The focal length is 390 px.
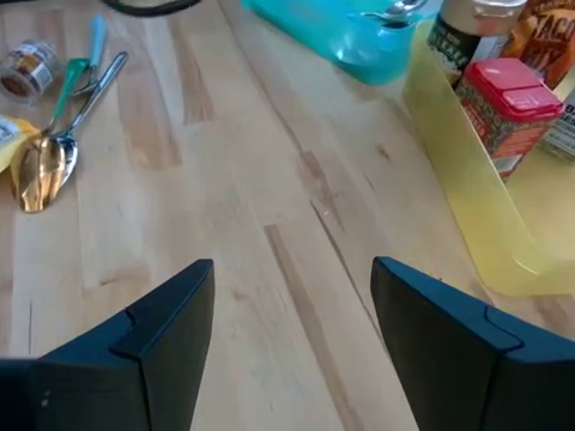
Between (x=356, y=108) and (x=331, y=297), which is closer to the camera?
(x=331, y=297)

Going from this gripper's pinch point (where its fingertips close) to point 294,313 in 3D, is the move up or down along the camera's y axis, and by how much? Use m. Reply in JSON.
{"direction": "down", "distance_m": 0.047}

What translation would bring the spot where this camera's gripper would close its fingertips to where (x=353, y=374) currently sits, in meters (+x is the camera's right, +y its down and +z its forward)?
(0.035, 0.079, 0.131)

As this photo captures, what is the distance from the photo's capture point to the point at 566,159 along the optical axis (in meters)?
0.366

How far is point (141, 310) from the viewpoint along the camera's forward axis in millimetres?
73

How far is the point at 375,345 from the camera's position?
253 millimetres

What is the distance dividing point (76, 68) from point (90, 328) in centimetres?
27.6

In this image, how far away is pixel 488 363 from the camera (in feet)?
0.222

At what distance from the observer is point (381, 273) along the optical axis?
0.371 ft

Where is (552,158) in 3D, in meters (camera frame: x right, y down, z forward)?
(0.242, -0.052, 0.367)

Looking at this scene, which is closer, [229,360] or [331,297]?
[229,360]

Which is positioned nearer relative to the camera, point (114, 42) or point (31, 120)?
point (31, 120)

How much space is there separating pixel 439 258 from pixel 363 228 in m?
0.059

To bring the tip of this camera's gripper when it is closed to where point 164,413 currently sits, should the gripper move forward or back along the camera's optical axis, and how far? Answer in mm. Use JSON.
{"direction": "back", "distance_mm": 42}

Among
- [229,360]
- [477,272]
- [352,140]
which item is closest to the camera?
[229,360]

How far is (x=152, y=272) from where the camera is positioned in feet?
0.883

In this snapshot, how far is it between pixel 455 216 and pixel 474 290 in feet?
0.206

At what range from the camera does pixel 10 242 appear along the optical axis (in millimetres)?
274

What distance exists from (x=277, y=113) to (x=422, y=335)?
0.316 meters

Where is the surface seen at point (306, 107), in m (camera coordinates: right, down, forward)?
(0.018, -0.106, 0.385)

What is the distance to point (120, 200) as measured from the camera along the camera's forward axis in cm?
30.3

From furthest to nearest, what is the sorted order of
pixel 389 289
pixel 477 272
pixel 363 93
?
pixel 363 93 > pixel 477 272 > pixel 389 289

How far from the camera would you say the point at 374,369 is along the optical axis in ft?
0.799

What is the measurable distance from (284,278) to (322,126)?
0.163 meters

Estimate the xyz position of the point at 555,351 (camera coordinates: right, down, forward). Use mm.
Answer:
(42, 21, 63)

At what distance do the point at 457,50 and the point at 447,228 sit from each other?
0.485 ft

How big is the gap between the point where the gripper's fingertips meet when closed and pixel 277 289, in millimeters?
164
